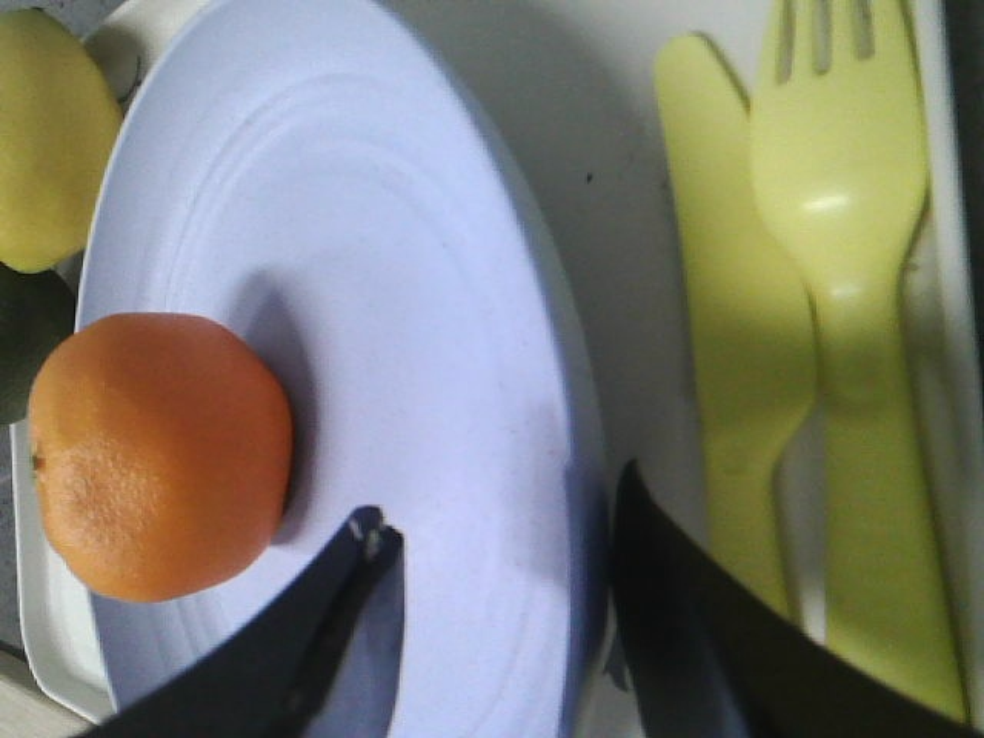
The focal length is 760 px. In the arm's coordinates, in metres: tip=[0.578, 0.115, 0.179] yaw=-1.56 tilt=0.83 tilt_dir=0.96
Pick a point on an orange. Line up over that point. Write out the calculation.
Orange: pixel (159, 415)
Spot straight below the gripper: (577, 542)
Gap right in the image ≈ -0.091 m
Gap up in the image ≈ 0.023 m
Image right, in the arm's axes = (cos(yaw), sin(yaw)) = (cos(-1.56), sin(-1.56)) = (0.011, -1.000)
Image up, in the arm's axes = (-sin(yaw), cos(yaw)) = (1.000, 0.011)
Move = gap right * image right + gap up * image up = -0.091 * (0.011, -1.000) + 0.023 * (1.000, 0.011) = (0.022, 0.091) m
Goal = tip + move = (0.578, 0.115) + (0.022, 0.091) = (0.600, 0.206) m
Length of the move = sqrt(0.022^2 + 0.091^2) = 0.094 m
Already lined up (within 0.02 m)? 0.094 >= 0.02, so no
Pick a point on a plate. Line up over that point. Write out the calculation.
Plate: pixel (312, 192)
Spot straight below the gripper: (577, 542)
Gap right in the image ≈ -0.082 m
Gap up in the image ≈ 0.080 m
Image right, in the arm's axes = (cos(yaw), sin(yaw)) = (cos(-1.56), sin(-1.56)) = (0.011, -1.000)
Image up, in the arm's axes = (-sin(yaw), cos(yaw)) = (1.000, 0.011)
Move = gap right * image right + gap up * image up = -0.082 * (0.011, -1.000) + 0.080 * (1.000, 0.011) = (0.079, 0.083) m
Goal = tip + move = (0.578, 0.115) + (0.079, 0.083) = (0.657, 0.198) m
Length of the move = sqrt(0.079^2 + 0.083^2) = 0.115 m
Already lined up (within 0.02 m)? 0.115 >= 0.02, so no
